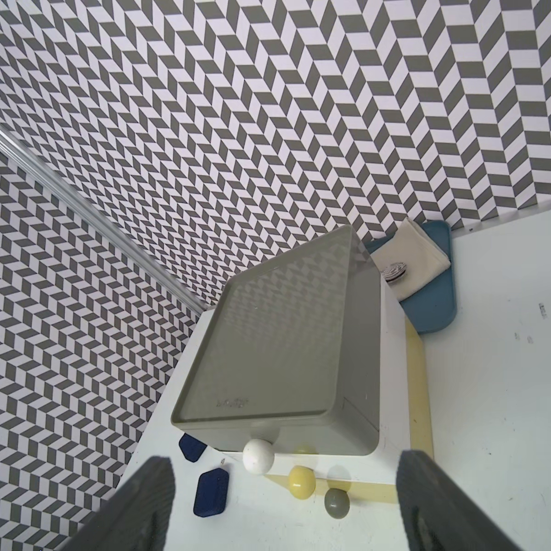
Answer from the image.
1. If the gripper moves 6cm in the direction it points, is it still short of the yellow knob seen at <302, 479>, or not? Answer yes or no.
Yes.
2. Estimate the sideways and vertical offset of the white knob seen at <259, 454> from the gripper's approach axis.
0.6cm left / 14.6cm down.
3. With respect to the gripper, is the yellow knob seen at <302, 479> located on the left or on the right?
Right.
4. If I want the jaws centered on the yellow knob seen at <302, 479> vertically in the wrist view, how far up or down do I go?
19.9cm down.
